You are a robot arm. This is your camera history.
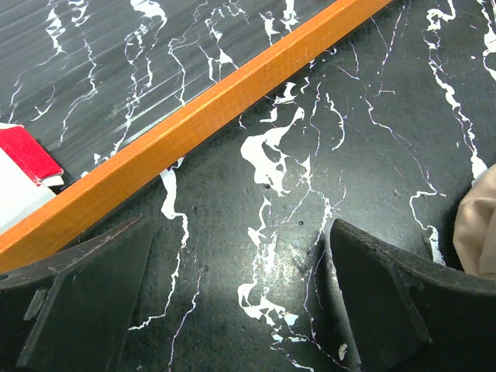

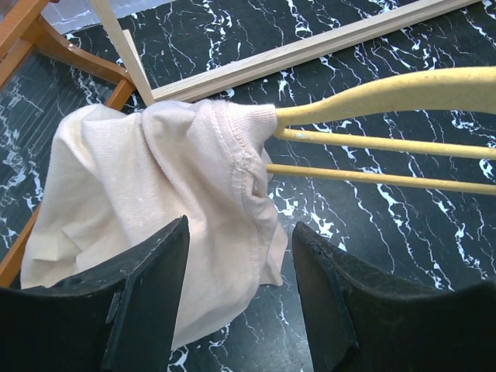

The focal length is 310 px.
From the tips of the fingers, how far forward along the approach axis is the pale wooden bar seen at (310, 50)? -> 35.6 cm.
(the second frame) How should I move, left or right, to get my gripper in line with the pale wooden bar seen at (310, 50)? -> Right.
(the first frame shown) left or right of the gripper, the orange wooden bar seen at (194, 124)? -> Left.
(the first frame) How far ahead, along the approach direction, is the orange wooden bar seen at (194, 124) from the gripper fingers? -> 4.0 cm.
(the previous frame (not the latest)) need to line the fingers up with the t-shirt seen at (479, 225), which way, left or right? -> Right.
